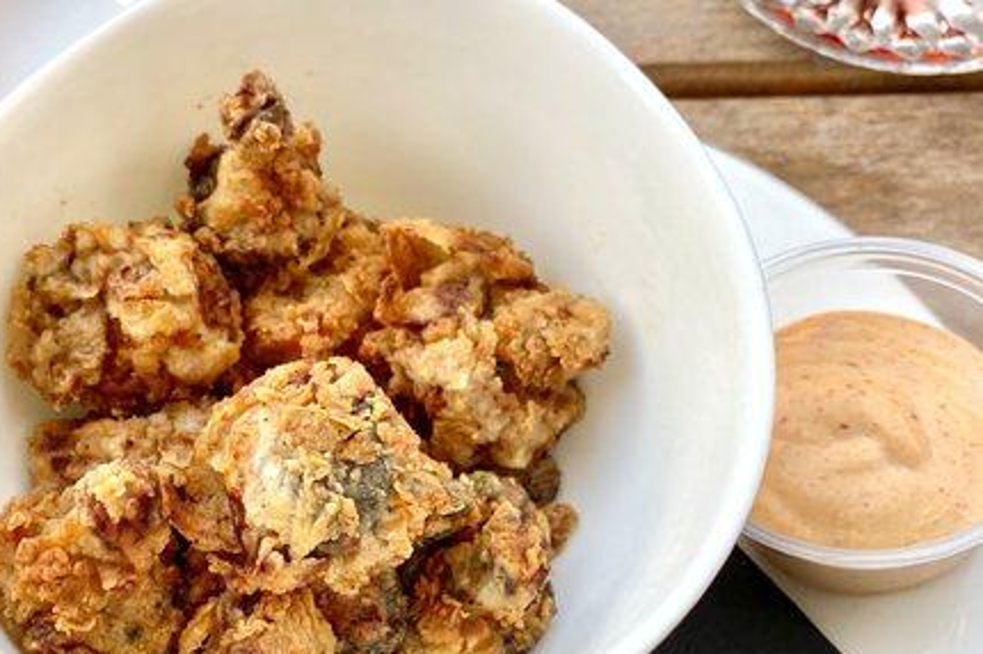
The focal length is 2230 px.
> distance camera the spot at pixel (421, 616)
41.5 cm.
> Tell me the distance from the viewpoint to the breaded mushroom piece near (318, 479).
39.5 cm.
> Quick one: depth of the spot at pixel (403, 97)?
48.3 cm.
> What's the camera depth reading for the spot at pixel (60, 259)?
44.7 cm.
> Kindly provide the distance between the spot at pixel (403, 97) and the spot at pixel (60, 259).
8.7 cm.
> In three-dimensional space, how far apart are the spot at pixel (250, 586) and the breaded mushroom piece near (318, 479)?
2.3 cm.
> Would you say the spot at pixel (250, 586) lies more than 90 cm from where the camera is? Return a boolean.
False
